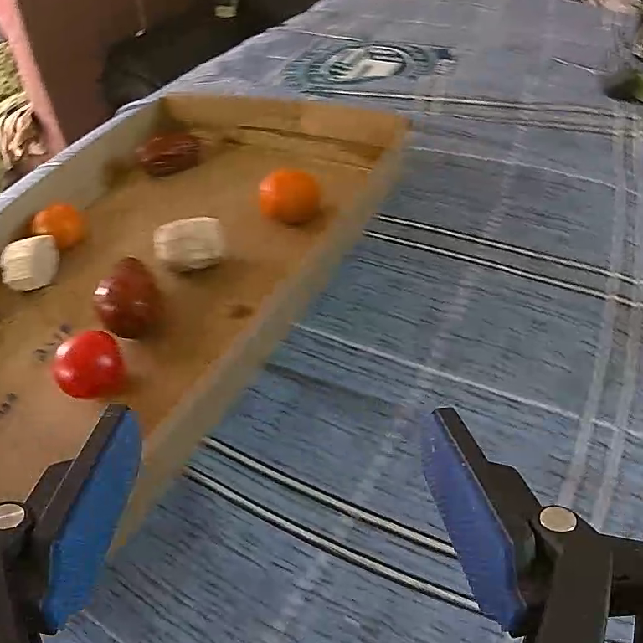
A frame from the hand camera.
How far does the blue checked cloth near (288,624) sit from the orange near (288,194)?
20.7 cm
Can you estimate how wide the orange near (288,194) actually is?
3.3 cm
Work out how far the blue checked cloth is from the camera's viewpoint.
14.1 cm
